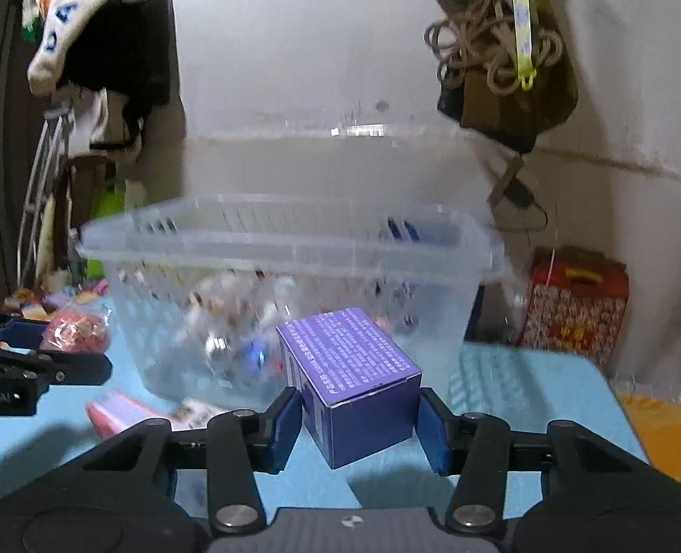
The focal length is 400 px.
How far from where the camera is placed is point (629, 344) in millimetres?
879

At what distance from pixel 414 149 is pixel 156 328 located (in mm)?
845

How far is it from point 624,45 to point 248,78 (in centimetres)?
102.4

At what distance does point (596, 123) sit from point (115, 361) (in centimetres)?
104.9

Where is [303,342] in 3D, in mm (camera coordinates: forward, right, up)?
(137, -13, -23)

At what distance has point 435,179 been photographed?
0.961 meters

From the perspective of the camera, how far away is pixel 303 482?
0.685ft

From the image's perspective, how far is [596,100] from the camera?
768 mm

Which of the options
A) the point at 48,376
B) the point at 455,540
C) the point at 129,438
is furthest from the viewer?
the point at 48,376

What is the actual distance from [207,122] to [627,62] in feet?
3.882

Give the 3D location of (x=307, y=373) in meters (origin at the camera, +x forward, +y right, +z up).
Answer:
(0.123, -0.010, -0.030)

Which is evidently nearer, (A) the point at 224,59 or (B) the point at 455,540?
(B) the point at 455,540

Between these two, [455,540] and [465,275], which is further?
[465,275]

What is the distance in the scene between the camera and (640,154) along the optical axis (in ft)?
2.496

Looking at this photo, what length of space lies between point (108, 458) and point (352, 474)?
174 millimetres

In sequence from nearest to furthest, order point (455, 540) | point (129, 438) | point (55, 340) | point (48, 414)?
point (455, 540)
point (129, 438)
point (55, 340)
point (48, 414)

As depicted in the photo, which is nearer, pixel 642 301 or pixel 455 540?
pixel 455 540

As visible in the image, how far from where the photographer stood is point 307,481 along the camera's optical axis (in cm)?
20.9

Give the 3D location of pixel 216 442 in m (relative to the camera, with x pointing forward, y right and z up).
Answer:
(0.083, -0.028, -0.037)

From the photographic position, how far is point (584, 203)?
33.22 inches

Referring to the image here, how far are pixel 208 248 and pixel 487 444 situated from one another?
0.569ft

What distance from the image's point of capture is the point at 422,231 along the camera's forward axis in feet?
1.189

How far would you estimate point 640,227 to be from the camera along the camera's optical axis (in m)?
0.803
